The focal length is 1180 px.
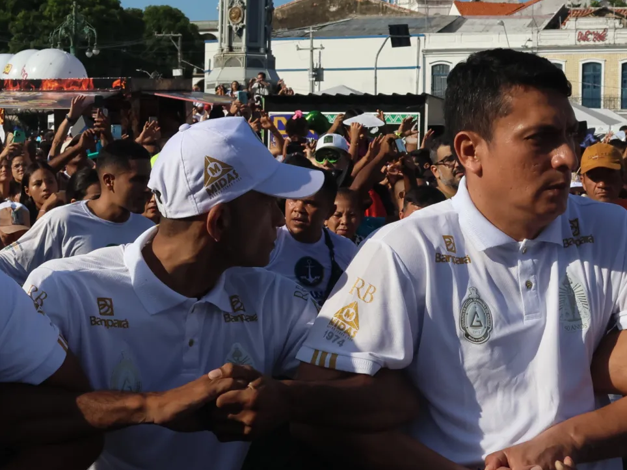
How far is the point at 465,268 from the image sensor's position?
3.12 metres

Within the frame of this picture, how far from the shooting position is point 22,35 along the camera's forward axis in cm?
6937

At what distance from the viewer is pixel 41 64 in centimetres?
4236

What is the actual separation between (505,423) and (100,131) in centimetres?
896

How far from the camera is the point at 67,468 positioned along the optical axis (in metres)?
2.75

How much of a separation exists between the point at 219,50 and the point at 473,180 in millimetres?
71114

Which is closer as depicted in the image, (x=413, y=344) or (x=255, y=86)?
(x=413, y=344)

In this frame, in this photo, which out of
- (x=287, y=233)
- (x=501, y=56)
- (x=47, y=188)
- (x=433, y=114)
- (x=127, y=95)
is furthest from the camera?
(x=127, y=95)

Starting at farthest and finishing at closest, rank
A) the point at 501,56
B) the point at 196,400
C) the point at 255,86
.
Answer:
the point at 255,86
the point at 501,56
the point at 196,400

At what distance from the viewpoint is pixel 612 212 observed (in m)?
3.31

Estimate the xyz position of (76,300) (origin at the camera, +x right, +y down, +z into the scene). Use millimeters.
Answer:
(-650, 178, 3209)

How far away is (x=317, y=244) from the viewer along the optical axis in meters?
6.75

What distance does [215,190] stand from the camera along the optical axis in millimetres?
3153

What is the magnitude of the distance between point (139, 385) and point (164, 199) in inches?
20.1

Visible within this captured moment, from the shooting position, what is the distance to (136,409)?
108 inches

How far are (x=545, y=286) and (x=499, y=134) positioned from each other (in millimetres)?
414

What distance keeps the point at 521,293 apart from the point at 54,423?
1.24m

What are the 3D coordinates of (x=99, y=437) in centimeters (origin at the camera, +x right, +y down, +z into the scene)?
(-51, 48, 280)

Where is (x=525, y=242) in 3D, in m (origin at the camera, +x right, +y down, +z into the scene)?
(0.55, 0.02, 3.15)

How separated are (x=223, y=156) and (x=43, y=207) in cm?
511

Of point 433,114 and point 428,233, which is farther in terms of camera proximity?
point 433,114

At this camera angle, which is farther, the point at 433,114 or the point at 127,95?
the point at 127,95

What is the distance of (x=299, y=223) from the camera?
21.8 ft
